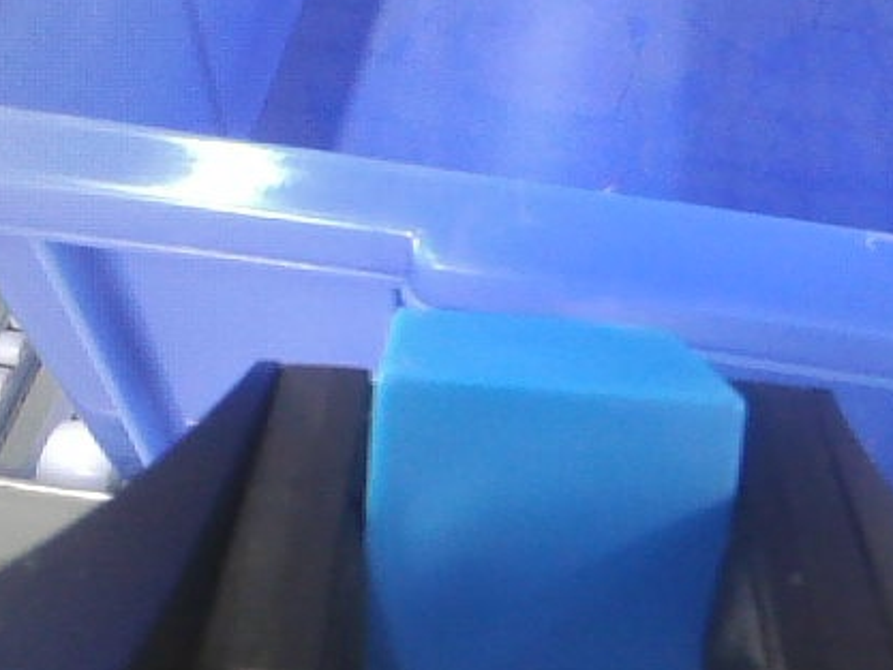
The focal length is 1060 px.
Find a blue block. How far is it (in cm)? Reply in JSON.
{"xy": [557, 457], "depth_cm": 9.7}
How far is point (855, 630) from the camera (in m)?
0.08
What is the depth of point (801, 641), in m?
0.08
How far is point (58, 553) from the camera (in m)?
0.08
